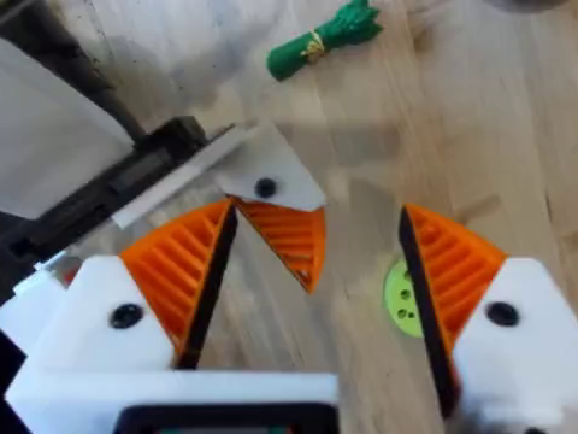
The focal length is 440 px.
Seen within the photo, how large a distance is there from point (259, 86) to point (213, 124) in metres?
0.052

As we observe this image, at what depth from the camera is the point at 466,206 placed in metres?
0.409

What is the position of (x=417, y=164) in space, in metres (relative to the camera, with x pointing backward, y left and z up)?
(-0.400, -0.118, 0.048)

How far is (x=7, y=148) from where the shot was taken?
0.162 meters

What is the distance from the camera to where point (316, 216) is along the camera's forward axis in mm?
238

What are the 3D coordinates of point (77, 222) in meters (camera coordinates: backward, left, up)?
(-0.213, 0.100, -0.003)

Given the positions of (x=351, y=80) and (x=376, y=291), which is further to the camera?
(x=376, y=291)

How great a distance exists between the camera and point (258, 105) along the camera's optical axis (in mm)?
386

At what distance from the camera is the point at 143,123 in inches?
15.24

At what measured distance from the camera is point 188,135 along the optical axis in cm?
20.8

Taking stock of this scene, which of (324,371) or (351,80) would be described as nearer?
(351,80)

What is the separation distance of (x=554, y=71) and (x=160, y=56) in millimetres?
347

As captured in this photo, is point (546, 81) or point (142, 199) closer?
point (142, 199)

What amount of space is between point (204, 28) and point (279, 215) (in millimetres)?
218

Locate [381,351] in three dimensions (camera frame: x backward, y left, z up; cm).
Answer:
(-43.6, -9.2, -13.3)

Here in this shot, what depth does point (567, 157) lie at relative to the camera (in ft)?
1.318

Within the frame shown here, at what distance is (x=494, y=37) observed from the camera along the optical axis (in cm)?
37.8

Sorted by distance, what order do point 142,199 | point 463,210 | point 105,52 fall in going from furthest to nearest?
point 463,210 → point 105,52 → point 142,199

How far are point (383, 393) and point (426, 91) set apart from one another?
298 millimetres

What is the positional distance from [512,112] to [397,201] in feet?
0.428

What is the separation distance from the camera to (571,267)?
16.68 inches

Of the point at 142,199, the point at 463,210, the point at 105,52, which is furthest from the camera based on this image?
the point at 463,210

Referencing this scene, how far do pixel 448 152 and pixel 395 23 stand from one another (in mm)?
123
